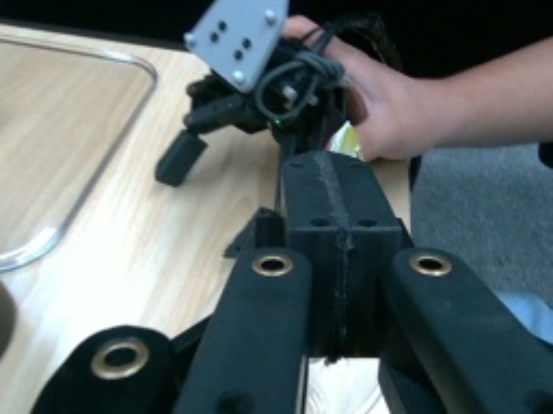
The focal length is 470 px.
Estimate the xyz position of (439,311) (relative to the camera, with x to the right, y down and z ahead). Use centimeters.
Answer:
(2.3, 1.5, 6.7)

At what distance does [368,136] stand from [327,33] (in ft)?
0.232

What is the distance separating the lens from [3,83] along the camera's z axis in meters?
0.417

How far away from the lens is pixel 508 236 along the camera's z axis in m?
1.165

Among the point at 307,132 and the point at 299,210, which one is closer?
the point at 299,210

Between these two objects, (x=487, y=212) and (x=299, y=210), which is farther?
(x=487, y=212)

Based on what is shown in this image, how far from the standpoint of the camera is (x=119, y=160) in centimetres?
36.0

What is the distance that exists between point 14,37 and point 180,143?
0.883 ft

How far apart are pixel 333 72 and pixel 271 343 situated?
20.6 centimetres

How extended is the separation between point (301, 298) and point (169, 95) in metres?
0.377

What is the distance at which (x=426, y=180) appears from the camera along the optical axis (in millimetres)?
1284

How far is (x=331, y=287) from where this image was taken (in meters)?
0.092

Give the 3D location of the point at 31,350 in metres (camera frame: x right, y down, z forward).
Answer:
(-0.133, 0.078, 0.258)

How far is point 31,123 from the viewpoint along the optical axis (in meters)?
0.381

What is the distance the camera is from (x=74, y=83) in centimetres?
42.2

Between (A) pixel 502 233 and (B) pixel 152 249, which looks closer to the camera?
(B) pixel 152 249

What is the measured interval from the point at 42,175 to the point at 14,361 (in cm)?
14.3

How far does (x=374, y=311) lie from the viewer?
92mm

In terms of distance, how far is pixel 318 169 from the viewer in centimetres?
13.2

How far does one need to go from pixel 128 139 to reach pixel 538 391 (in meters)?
0.365

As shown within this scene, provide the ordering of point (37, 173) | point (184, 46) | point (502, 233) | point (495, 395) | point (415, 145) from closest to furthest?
point (495, 395) < point (415, 145) < point (37, 173) < point (184, 46) < point (502, 233)

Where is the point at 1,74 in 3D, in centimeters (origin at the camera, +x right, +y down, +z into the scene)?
(-24.7, -11.9, 42.5)

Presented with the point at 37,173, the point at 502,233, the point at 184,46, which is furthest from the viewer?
the point at 502,233
